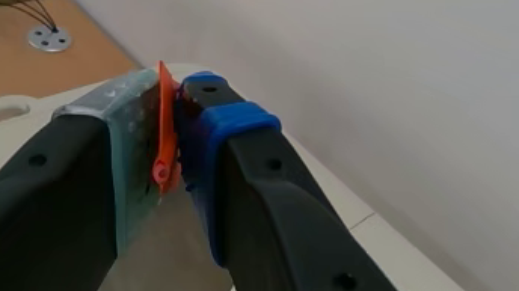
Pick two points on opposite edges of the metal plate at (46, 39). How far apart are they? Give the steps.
True size: about 7.1 cm
Opposite edges: (27, 39), (71, 39)
Size in the image = 71 - 27 = 44 px
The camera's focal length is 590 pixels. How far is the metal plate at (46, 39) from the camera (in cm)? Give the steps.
Distance from the camera = focal length * true size / size in the image = 590 * 7.1 / 44 = 95.2 cm
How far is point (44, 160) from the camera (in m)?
0.091
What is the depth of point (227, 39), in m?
0.847
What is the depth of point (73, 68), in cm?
95.8
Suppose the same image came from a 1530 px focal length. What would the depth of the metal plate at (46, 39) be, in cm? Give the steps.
Distance from the camera = focal length * true size / size in the image = 1530 * 7.1 / 44 = 246.9 cm
